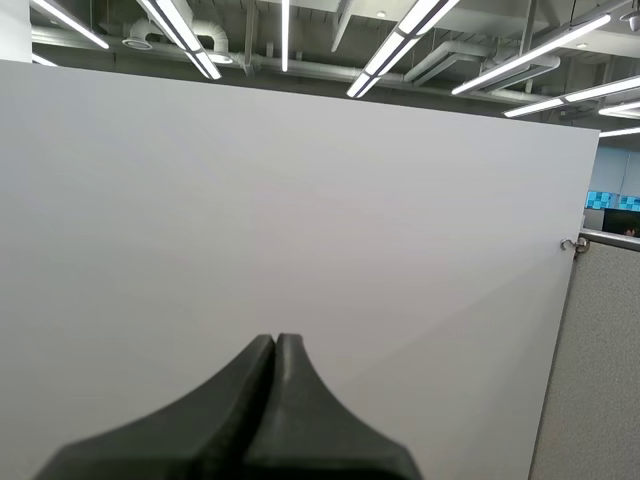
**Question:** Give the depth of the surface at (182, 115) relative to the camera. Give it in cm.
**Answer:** 46.7 centimeters

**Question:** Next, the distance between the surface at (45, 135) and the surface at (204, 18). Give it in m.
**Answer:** 3.715 meters

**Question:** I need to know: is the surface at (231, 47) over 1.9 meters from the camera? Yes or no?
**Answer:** Yes

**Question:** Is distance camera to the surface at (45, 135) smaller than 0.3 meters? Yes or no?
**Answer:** No

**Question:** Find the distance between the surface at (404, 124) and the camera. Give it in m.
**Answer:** 0.482 meters

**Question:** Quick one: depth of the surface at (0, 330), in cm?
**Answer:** 49.8 centimeters

